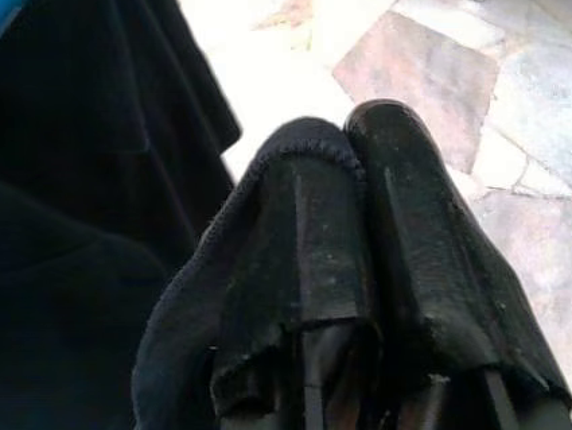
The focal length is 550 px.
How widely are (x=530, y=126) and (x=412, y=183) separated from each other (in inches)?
37.61

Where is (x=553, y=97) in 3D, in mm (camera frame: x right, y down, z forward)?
(468, -205, 950)

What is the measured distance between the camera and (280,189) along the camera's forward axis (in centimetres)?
7.2

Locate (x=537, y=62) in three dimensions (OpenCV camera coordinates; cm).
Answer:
(45.8, -27.7, 98.3)

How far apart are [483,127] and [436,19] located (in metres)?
0.253

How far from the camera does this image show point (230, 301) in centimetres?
6.6

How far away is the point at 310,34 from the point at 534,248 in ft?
1.761

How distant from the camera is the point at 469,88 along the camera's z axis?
3.142 ft

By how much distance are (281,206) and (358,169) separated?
13mm

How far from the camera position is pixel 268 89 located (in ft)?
3.100

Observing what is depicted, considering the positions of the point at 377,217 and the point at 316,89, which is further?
the point at 316,89

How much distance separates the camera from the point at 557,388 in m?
0.064

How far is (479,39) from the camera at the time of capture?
1.007 m

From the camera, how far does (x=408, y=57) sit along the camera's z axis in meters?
0.986

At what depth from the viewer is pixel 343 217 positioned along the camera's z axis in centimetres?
6.6

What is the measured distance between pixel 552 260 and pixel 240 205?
0.844 meters

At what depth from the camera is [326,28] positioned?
1.013m

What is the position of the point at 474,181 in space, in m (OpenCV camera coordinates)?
(0.301, -0.055, 0.876)

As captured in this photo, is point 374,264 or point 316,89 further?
point 316,89
